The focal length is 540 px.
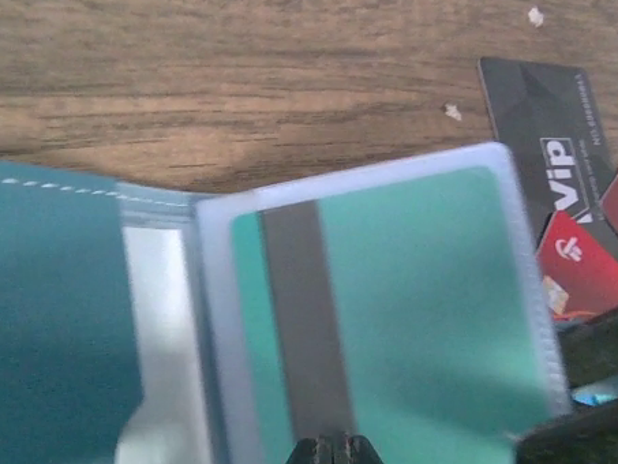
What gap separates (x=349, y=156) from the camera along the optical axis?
0.468 feet

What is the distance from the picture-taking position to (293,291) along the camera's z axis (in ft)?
0.33

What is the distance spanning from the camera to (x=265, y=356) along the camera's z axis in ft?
0.32

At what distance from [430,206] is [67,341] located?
6.7cm

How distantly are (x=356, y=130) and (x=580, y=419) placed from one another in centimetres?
9.7

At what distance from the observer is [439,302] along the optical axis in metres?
0.10

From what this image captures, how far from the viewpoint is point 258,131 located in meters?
0.13

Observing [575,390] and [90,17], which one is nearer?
[575,390]

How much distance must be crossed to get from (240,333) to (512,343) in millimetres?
50

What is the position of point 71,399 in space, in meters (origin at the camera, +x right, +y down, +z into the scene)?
(-0.037, 0.026, 0.083)

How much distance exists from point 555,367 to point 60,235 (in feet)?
0.29

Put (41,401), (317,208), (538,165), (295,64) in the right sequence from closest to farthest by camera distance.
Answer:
(41,401)
(317,208)
(295,64)
(538,165)

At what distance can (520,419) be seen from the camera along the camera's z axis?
0.298ft

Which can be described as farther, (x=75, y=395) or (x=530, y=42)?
(x=530, y=42)

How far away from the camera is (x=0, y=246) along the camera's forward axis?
8.1cm

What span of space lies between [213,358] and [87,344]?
2.5 cm

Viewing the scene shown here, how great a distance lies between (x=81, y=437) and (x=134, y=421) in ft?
0.04

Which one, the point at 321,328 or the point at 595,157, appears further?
the point at 595,157

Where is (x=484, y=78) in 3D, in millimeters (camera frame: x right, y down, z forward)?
(57, -49, 173)

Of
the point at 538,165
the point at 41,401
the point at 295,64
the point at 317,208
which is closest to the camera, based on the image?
the point at 41,401

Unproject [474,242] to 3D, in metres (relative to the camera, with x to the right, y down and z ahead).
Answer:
(0.031, 0.002, 0.099)

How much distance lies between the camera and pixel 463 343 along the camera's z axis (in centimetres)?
9.5

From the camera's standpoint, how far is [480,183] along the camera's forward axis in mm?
101
